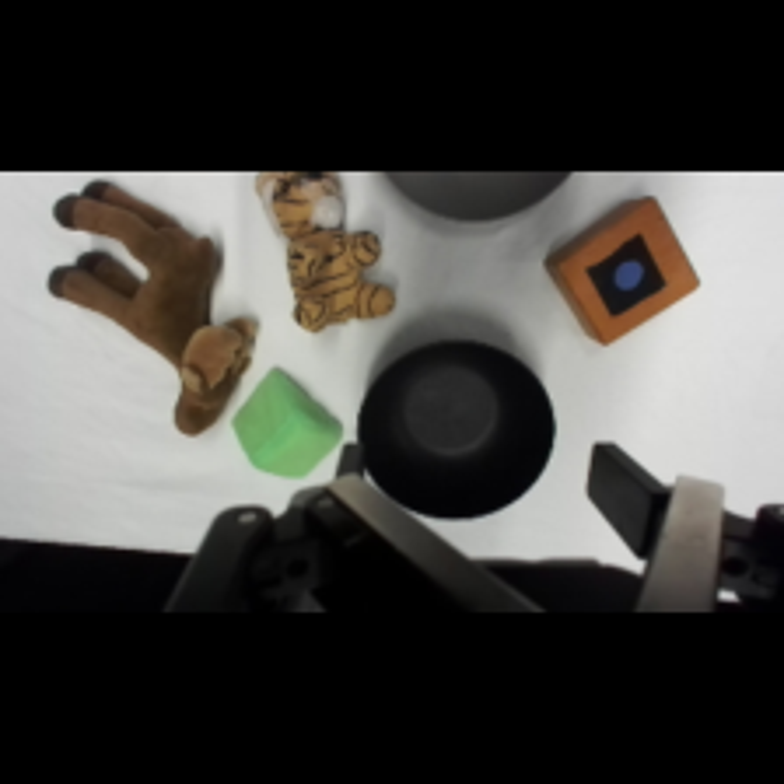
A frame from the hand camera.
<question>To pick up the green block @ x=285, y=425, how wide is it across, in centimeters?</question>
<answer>9.7</answer>
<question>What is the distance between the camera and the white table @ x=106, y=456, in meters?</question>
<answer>0.476</answer>
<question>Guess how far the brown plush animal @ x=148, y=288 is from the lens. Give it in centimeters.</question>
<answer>36.5</answer>
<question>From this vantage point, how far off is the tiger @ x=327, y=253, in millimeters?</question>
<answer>346</answer>
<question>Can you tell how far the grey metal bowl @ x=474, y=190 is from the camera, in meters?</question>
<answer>0.364</answer>
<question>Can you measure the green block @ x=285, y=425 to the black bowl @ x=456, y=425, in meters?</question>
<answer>0.174</answer>
